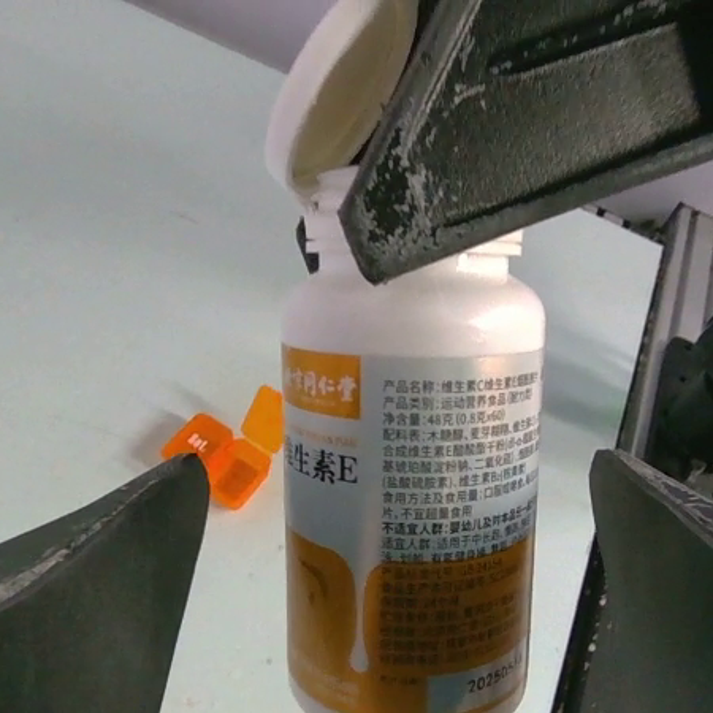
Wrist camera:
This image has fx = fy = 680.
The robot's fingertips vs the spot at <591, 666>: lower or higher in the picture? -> higher
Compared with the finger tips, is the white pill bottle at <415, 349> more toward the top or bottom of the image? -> top
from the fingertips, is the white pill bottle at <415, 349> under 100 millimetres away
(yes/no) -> yes
